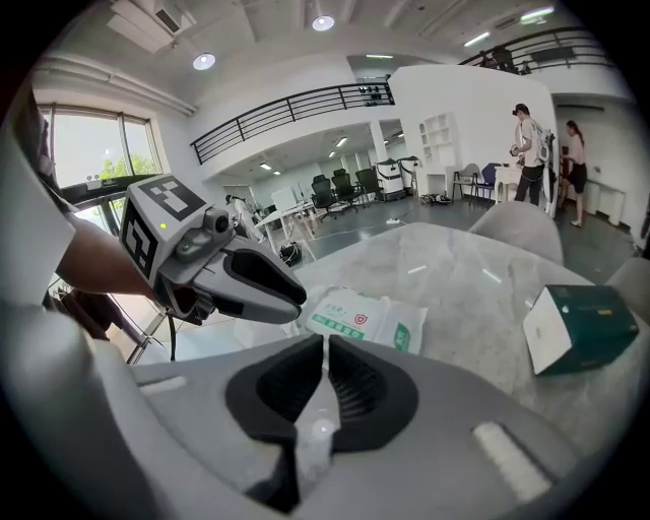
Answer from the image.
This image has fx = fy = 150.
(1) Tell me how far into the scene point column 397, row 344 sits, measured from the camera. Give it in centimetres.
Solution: 15.3 centimeters
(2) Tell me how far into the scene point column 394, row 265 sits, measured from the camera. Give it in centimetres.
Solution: 33.9 centimeters
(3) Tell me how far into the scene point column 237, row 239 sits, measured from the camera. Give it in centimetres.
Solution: 17.5 centimeters
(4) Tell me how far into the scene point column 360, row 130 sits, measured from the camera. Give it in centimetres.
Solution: 444.2 centimeters
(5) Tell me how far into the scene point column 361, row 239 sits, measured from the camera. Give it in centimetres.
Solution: 249.8 centimeters
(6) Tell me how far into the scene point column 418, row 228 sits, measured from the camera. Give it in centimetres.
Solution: 46.6 centimeters
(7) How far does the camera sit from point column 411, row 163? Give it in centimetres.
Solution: 368.0 centimeters
